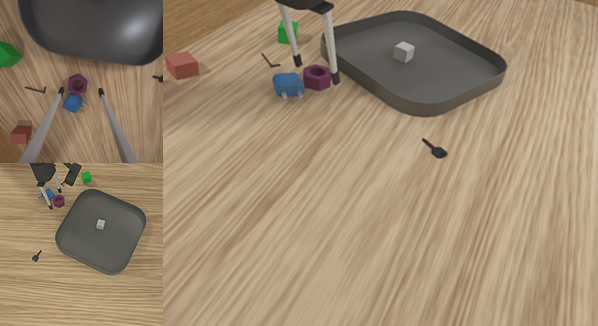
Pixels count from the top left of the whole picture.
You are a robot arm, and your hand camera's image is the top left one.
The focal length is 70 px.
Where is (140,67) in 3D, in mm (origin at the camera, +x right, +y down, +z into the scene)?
(140, -34, 173)

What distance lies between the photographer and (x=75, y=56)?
0.422 ft

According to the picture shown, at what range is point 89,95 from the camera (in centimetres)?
18.2

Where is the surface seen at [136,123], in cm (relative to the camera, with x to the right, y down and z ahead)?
(17.3, 13.2, 22.7)

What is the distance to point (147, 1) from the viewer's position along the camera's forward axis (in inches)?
5.26

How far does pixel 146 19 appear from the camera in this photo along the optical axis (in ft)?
0.467

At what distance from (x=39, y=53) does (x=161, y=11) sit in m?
0.251

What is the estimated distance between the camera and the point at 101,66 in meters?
0.164

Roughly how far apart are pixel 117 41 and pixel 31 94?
220 millimetres

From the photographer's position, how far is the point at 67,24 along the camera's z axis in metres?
0.132

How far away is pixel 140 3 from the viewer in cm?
13.4

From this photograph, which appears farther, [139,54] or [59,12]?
[139,54]

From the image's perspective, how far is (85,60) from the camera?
15.6 cm

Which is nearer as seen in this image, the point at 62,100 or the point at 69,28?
the point at 69,28

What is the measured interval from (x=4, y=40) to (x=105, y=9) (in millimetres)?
192

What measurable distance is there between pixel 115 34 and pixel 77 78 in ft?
0.382
